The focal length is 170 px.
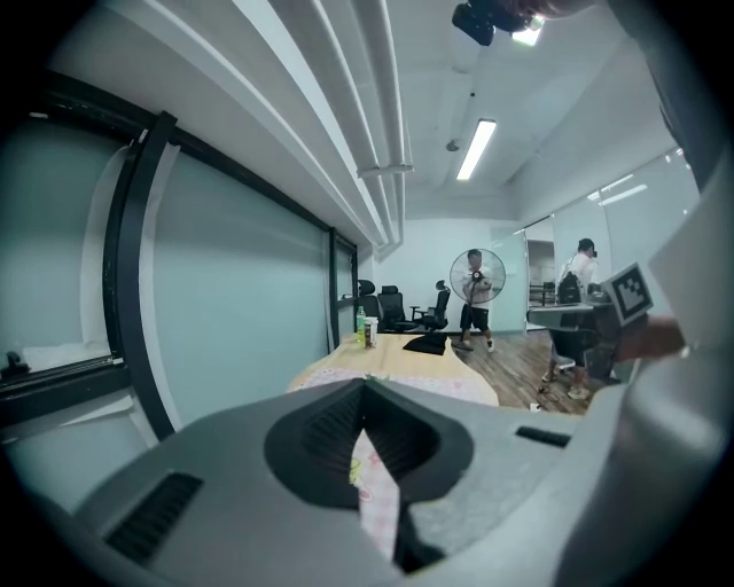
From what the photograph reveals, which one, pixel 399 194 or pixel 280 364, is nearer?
pixel 280 364

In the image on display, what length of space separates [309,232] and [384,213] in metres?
0.997

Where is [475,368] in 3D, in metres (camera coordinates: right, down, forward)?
(1.443, 1.002, 1.970)

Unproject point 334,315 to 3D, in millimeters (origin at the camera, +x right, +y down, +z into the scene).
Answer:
(-355, 247, 1863)

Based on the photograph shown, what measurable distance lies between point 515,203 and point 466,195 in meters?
1.236

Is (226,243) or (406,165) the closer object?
(226,243)

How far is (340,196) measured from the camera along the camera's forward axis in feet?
4.392

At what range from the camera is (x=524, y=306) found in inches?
116.47

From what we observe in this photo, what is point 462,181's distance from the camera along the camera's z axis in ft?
10.075

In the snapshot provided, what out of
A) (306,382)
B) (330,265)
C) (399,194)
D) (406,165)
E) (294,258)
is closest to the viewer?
(306,382)

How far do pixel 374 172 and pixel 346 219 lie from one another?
583 mm

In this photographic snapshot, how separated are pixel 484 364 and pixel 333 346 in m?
2.084

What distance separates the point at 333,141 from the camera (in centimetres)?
85.5

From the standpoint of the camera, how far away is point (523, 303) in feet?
9.729

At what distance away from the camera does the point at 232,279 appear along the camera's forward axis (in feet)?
2.506

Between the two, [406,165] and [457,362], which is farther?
[406,165]

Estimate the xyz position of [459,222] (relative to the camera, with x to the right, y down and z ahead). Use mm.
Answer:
(1975, -1507, 3281)

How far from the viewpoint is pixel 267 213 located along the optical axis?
98.8cm

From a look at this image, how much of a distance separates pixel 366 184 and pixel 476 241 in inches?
118.34

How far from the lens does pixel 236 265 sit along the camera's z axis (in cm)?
78.8

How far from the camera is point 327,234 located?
180.6cm

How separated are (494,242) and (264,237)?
13.391 ft

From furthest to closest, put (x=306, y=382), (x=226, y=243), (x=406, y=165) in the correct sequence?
(x=406, y=165), (x=226, y=243), (x=306, y=382)
